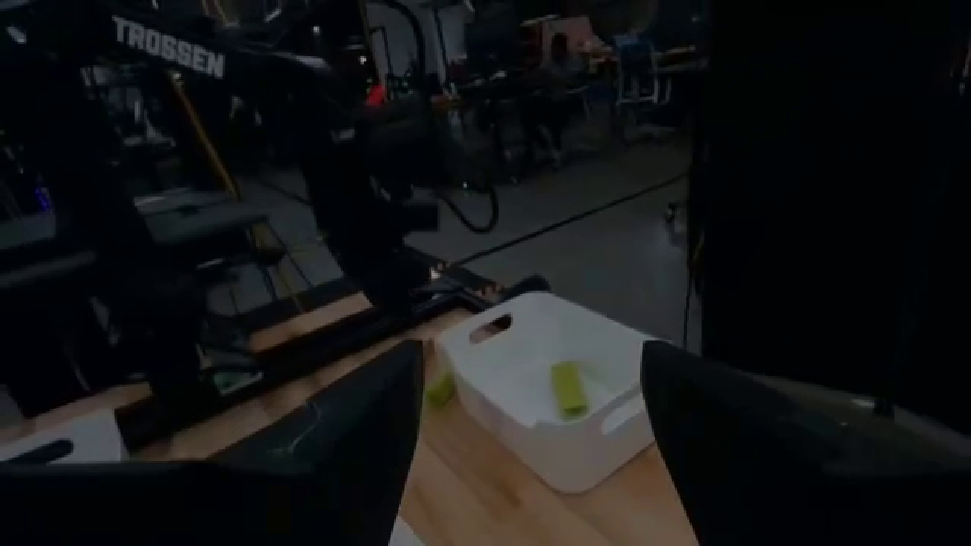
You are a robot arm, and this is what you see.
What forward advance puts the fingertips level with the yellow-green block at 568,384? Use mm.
Approximately 326 mm.

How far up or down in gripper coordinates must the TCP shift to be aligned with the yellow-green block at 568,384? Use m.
Down by 0.218 m.

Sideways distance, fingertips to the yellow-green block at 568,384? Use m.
Right by 0.066 m.

